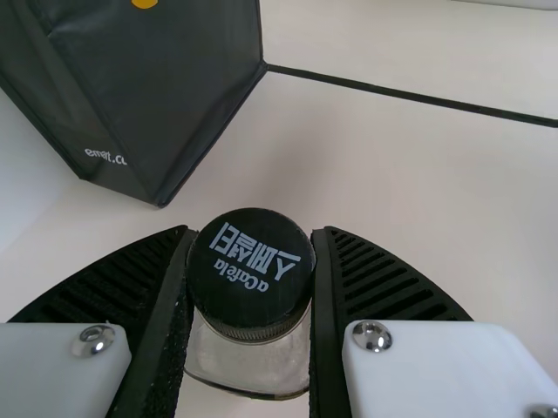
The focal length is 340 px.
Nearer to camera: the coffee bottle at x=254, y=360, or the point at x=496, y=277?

the coffee bottle at x=254, y=360

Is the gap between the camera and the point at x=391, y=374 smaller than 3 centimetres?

no

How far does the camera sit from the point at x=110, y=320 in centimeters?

7.9 centimetres

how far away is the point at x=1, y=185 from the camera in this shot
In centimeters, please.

34.7 centimetres

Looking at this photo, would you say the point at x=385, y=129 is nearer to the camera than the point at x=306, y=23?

yes

